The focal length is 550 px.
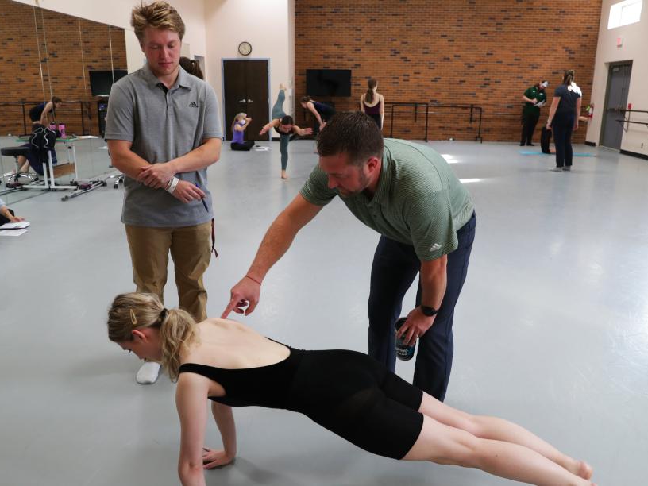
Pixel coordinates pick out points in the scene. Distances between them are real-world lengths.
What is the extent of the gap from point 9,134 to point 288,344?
5.17 metres

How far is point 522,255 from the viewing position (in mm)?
4377

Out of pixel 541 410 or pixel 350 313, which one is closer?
pixel 541 410

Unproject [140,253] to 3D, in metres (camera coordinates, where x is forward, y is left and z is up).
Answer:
(2.35, 0.78, -0.05)

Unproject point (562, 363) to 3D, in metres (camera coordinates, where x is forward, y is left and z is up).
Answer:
(2.67, -1.15, -0.58)

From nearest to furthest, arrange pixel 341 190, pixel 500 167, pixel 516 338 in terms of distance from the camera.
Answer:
pixel 341 190 → pixel 516 338 → pixel 500 167

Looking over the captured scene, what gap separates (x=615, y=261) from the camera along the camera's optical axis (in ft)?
13.9

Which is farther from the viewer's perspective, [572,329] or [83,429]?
[572,329]

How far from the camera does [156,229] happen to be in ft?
7.62

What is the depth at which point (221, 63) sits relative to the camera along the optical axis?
1336 centimetres

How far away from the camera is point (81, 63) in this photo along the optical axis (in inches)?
289

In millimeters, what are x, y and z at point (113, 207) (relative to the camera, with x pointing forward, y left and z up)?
(5942, 2258, 380)

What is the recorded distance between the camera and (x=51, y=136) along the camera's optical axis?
655 cm

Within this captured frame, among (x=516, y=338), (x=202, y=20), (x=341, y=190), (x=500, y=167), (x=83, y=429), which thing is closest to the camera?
(x=341, y=190)

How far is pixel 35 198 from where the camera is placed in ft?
21.1

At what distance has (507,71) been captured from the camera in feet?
45.6

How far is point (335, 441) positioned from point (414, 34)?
13403 mm

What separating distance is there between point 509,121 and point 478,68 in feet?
5.16

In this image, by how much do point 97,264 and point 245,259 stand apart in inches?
41.8

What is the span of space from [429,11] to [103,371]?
43.7 feet

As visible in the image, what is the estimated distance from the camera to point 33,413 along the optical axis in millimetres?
2194

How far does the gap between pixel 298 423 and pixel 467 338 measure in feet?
3.81

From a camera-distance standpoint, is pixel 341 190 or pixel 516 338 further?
pixel 516 338
